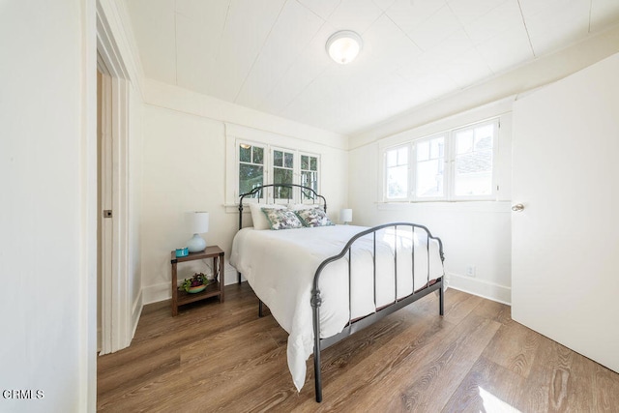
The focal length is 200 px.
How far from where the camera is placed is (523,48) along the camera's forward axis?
72.0 inches

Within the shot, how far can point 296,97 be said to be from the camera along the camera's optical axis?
2592mm

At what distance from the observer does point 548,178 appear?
1620 millimetres

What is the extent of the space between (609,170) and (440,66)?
5.00ft

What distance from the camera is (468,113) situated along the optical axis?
2414 millimetres

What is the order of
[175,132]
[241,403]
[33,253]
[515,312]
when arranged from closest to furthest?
[33,253], [241,403], [515,312], [175,132]

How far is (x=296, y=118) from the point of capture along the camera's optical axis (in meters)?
3.19

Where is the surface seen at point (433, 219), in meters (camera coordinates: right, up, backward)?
(1.70, -0.17, -2.75)

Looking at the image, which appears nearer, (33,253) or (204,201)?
(33,253)

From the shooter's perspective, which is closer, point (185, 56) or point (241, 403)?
point (241, 403)

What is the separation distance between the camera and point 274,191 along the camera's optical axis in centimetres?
312

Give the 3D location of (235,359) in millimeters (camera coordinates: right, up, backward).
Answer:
(-518, -1070, -1408)

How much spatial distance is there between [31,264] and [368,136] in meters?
3.85

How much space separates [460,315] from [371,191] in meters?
2.15

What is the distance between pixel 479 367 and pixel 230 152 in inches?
125

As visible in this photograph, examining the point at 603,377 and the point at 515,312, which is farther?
the point at 515,312

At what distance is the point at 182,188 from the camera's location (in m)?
2.41

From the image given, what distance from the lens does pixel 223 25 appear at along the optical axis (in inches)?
62.6

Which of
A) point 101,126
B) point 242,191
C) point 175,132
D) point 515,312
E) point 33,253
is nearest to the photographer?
point 33,253

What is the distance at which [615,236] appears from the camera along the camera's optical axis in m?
1.32

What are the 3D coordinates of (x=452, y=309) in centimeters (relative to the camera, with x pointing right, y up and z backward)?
(146, -106, -205)

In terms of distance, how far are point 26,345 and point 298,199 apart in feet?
9.62

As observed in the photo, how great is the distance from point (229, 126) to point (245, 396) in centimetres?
277
